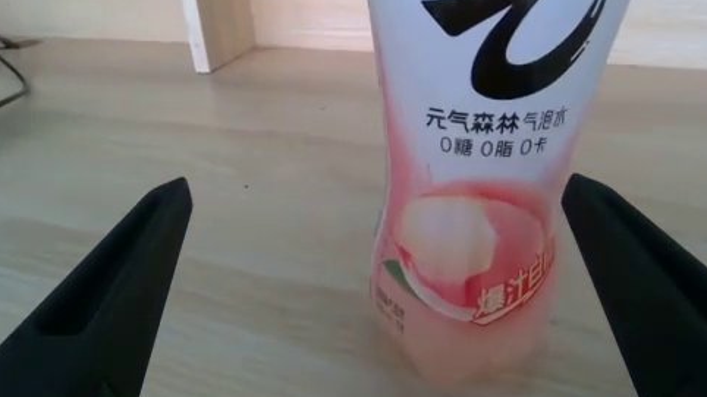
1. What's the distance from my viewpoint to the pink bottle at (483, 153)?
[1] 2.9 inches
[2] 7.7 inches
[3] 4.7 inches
3
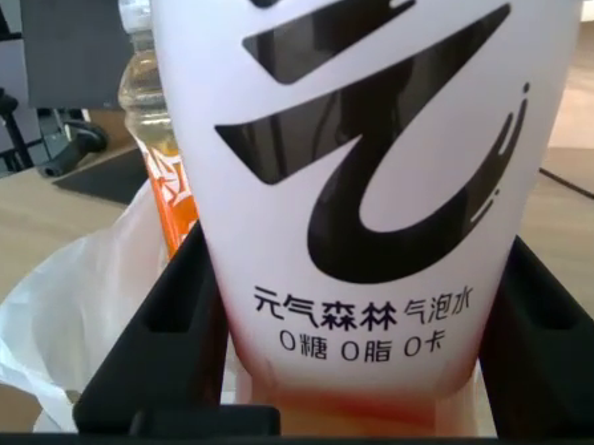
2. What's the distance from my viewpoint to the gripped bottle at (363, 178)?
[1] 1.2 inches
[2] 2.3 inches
2
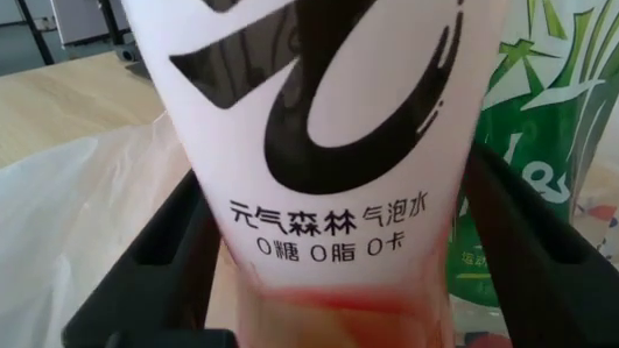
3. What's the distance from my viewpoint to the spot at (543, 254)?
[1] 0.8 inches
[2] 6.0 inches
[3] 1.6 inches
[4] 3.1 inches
4
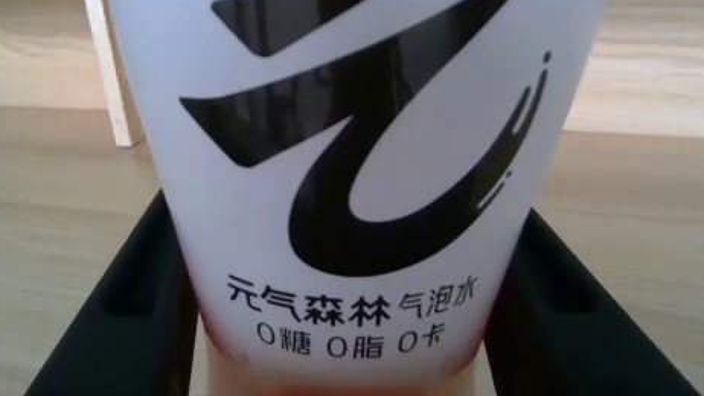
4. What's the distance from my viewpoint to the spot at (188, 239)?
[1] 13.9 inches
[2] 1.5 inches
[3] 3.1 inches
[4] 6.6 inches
3
